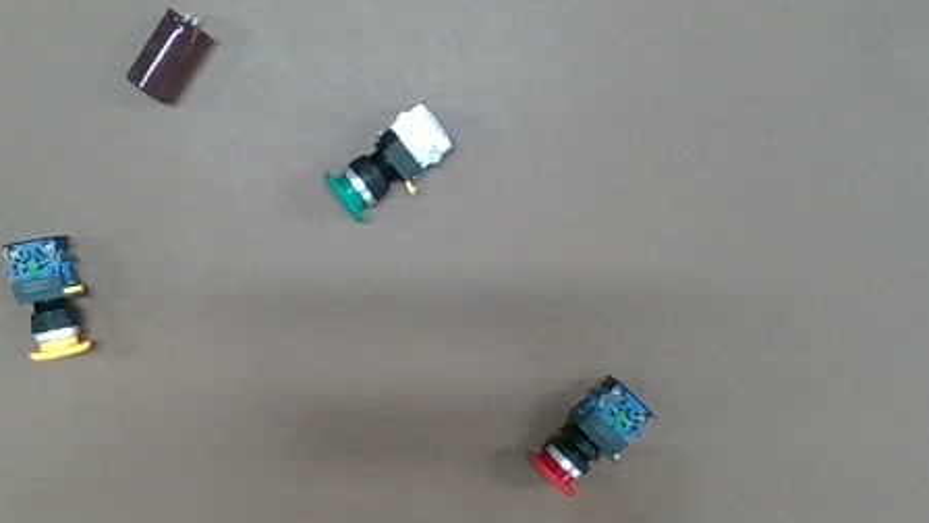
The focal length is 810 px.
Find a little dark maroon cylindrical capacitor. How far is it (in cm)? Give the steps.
Pixel: (162, 71)
Edge pixels: (148, 92), (195, 17)
Size in pixels = √((195 − 148)² + (92 − 17)²) = 89 px
Actual size ≈ 5.4 cm
Distance from the camera = focal length × actual size / size in pixels = 810 × 5.4 / 89 = 49.1 cm
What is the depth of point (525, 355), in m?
0.538
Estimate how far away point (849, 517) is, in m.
0.551
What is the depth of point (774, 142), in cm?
50.9
